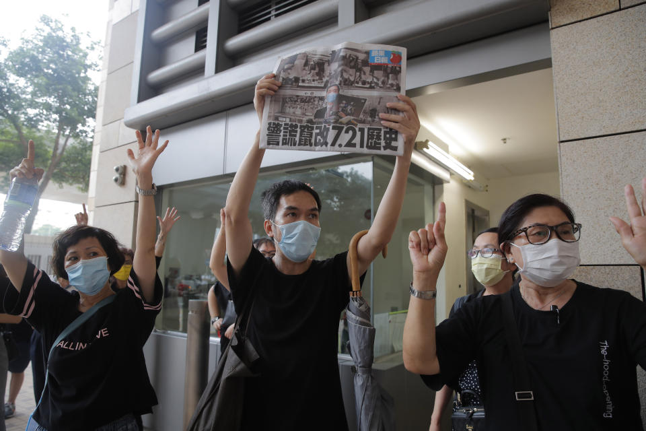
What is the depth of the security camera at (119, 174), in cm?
566.8
